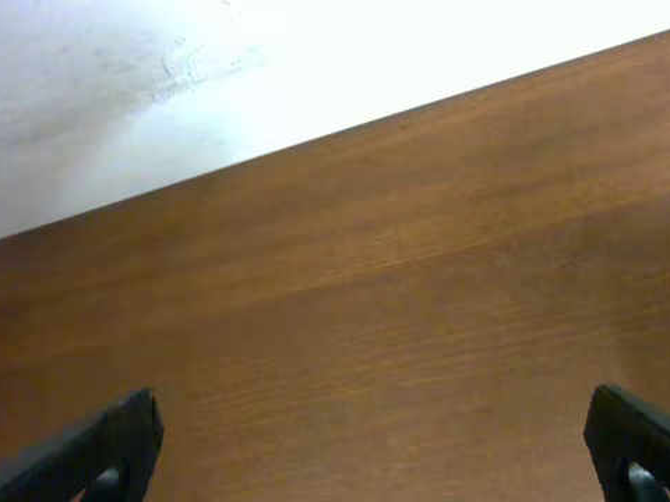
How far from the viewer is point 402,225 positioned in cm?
40.7

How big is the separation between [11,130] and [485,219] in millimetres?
400

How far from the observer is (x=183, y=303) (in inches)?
17.89

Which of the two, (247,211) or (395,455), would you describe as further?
(247,211)

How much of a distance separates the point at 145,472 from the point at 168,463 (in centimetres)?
36.7

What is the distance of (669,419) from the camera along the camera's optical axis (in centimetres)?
7.0

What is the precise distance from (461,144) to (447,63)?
72mm

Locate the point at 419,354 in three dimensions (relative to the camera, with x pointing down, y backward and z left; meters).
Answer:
(0.086, -0.371, -0.071)

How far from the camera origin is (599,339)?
1.089 ft

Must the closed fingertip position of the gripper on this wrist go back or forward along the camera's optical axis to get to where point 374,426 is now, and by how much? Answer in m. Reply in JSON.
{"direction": "forward", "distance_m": 0.272}

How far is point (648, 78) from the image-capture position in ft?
1.225

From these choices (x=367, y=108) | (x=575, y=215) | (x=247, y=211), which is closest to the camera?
(x=575, y=215)

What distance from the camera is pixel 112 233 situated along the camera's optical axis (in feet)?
1.656

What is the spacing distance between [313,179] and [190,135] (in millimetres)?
118

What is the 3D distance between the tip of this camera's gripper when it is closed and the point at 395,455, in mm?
294

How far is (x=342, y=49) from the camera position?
35.5 cm

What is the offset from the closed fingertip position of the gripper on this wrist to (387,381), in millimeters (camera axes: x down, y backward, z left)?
(74, -279, -36)

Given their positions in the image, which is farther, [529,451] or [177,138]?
[177,138]

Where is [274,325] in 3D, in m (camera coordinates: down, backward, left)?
(0.068, -0.418, 0.054)

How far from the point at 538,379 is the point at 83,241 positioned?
1.563ft

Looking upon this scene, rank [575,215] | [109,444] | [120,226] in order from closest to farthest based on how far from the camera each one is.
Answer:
[109,444] → [575,215] → [120,226]

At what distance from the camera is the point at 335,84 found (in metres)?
0.390

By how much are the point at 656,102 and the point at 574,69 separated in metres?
0.077

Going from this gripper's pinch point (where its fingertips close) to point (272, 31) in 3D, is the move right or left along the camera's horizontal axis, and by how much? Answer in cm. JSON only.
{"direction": "left", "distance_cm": 5.2}

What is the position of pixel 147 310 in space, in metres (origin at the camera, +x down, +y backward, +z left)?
(0.058, -0.464, 0.184)

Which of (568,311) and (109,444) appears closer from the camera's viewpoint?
(109,444)

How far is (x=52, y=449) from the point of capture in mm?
71
